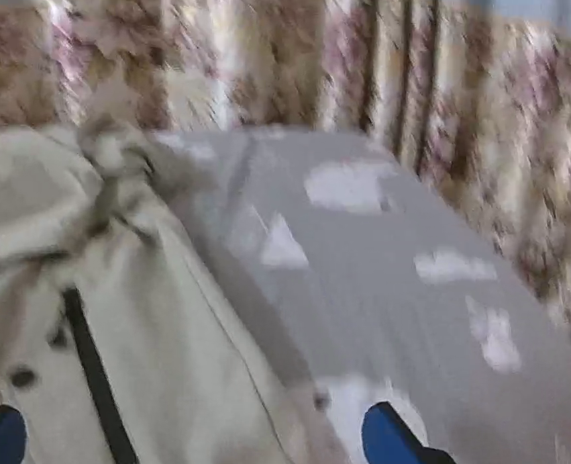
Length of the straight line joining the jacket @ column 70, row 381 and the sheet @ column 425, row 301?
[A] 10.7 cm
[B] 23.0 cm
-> B
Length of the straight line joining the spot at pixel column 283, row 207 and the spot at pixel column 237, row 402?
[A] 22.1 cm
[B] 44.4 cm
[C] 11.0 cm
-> A
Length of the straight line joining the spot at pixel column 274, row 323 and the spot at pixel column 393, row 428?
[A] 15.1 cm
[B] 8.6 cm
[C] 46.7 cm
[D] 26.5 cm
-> A
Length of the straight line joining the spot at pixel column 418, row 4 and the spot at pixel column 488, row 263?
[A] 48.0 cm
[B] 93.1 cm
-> A
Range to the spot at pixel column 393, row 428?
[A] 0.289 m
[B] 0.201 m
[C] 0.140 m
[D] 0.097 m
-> D
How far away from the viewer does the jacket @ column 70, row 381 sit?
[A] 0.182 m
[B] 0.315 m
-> A
